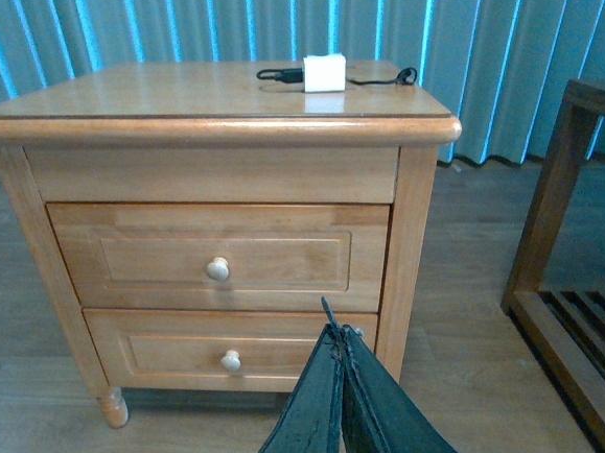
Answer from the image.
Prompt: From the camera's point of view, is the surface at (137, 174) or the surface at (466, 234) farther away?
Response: The surface at (466, 234).

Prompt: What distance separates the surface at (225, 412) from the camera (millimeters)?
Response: 669 mm.

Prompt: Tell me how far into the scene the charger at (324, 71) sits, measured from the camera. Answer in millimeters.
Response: 477 mm.

